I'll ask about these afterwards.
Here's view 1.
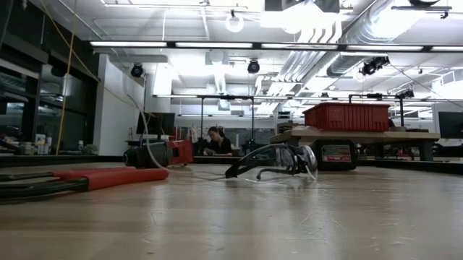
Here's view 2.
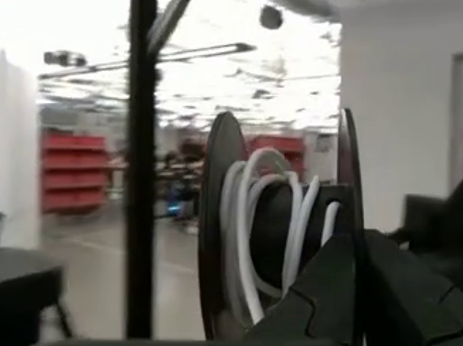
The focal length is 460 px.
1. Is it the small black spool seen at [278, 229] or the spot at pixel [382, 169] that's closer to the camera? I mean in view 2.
the small black spool seen at [278, 229]
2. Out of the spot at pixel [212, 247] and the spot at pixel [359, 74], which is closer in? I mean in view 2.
the spot at pixel [212, 247]
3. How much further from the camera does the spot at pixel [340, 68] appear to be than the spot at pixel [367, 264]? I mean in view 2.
3.70m
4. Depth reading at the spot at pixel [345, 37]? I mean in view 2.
3.72m
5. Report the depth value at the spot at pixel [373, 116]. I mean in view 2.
3.64m
